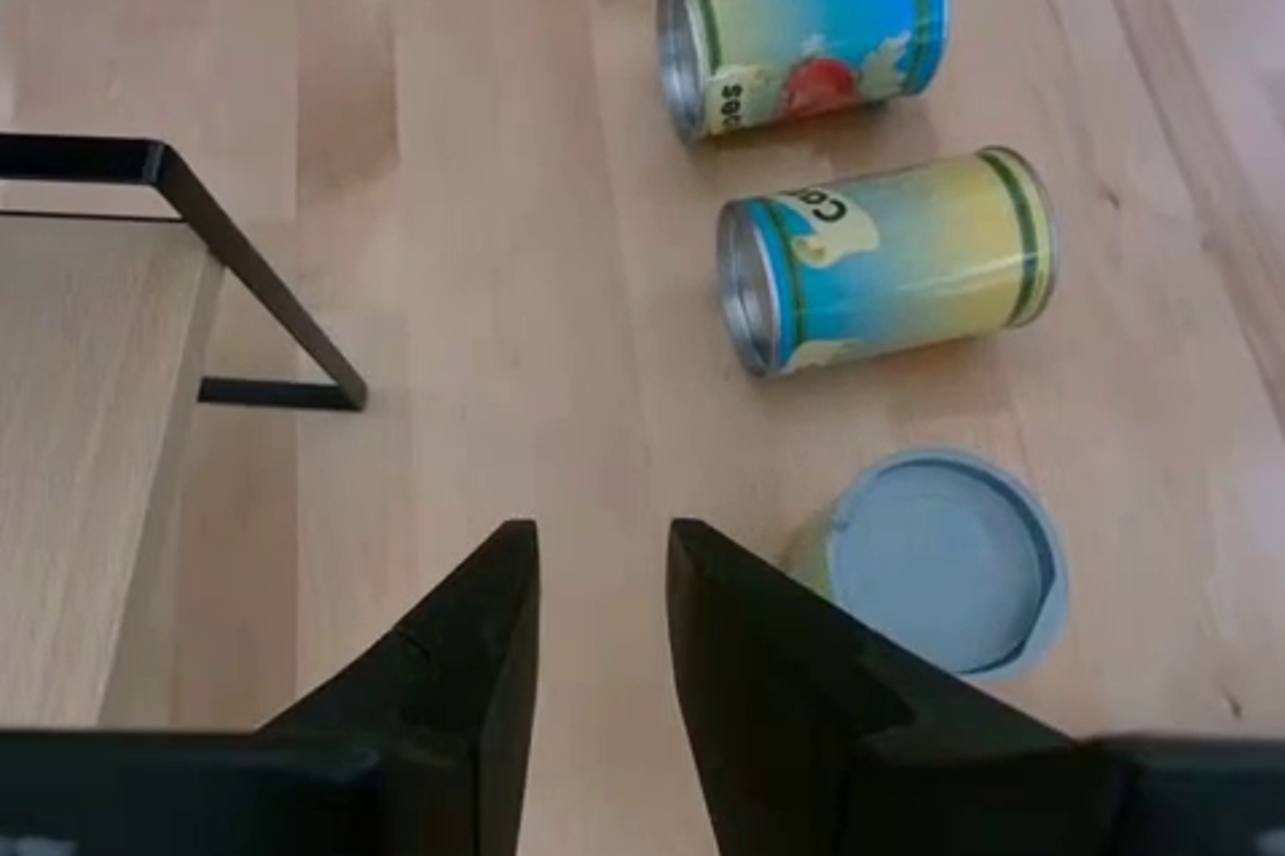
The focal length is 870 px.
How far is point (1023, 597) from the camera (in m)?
0.238
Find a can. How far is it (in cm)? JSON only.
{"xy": [806, 30], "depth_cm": 33.1}
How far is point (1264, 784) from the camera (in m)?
0.035
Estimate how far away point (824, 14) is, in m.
0.330
